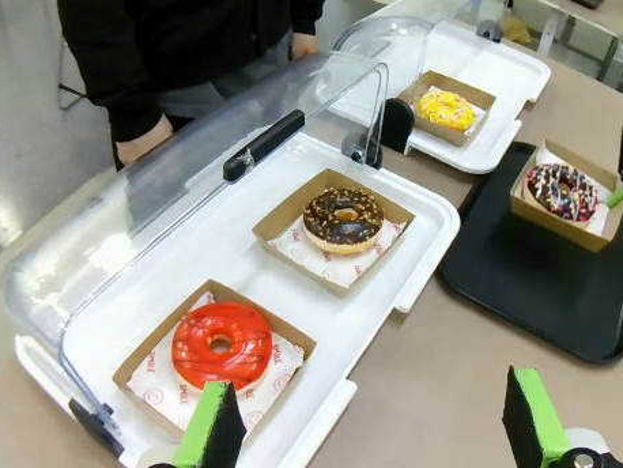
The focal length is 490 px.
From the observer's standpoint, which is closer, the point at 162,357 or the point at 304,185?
the point at 162,357

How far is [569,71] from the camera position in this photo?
955 mm

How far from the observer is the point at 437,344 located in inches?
19.34

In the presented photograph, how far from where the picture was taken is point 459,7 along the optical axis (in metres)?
0.655

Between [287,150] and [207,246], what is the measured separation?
196mm

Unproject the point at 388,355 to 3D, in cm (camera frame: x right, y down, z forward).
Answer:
(7.6, 12.2, 48.0)

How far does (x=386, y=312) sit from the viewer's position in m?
0.494

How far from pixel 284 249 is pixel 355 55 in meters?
0.231

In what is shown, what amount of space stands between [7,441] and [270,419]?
0.265m

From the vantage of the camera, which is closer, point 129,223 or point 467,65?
point 129,223

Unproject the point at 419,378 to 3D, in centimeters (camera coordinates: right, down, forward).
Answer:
(10.6, 14.3, 46.5)

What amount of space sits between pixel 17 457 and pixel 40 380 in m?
0.083

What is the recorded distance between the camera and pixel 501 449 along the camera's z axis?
0.415 metres

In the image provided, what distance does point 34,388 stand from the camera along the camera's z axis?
0.427 meters

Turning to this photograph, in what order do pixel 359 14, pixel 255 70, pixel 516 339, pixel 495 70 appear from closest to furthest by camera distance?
pixel 516 339 < pixel 255 70 < pixel 495 70 < pixel 359 14

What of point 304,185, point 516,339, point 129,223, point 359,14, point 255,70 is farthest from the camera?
point 359,14

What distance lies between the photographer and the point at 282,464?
38.2 cm

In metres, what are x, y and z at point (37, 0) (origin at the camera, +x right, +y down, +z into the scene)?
(-2.163, -1.808, 3.139)

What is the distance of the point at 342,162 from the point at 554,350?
1.156ft

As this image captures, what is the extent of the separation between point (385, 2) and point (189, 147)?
36.98 inches

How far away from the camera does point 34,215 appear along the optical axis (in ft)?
5.545

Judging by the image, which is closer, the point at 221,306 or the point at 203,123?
the point at 203,123

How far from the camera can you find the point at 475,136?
736 mm
